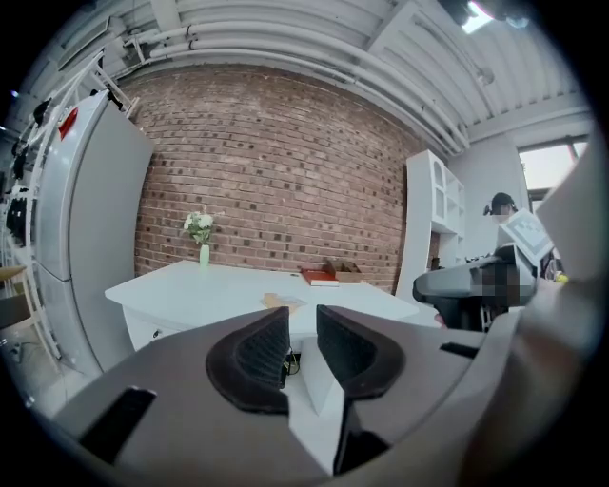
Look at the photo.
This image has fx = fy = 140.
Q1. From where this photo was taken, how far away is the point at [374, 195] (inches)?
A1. 44.2

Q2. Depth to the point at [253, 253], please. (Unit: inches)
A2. 34.9

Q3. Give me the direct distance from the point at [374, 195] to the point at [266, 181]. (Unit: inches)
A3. 34.5

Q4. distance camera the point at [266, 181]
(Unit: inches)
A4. 34.9

